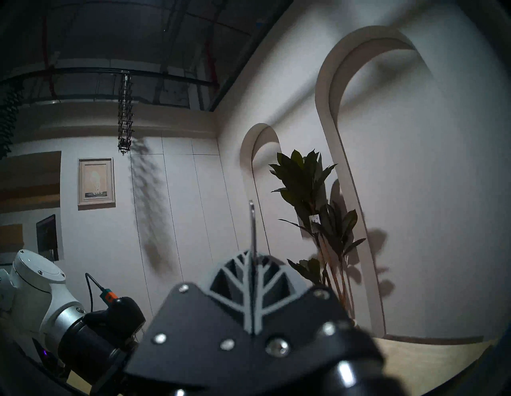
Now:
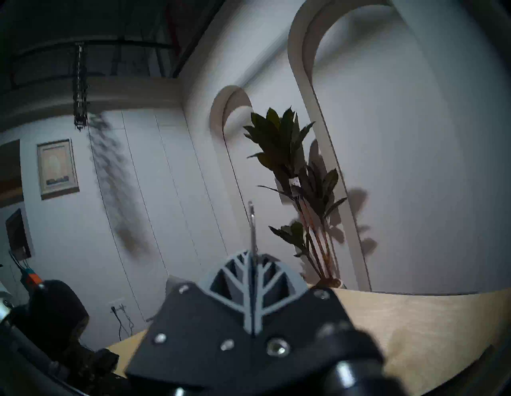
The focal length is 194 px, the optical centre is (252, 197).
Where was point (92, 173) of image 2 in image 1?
[130, 191]
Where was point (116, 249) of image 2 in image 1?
[142, 264]
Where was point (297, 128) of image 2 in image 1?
[320, 168]
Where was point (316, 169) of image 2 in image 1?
[337, 208]
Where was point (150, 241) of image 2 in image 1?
[173, 260]
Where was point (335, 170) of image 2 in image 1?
[354, 211]
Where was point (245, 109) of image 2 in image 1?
[273, 144]
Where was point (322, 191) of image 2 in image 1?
[342, 230]
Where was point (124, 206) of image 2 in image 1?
[154, 225]
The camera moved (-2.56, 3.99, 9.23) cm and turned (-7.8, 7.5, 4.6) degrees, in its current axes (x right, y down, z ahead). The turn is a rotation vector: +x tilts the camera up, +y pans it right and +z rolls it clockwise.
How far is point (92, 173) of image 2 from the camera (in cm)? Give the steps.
Match in image 1: (130, 191)
Lens distortion: too large to triangulate
Depth by eye ≈ 185.4 cm
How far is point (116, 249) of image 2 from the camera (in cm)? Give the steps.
Match in image 1: (142, 264)
Lens distortion: too large to triangulate
Depth by eye ≈ 188.7 cm
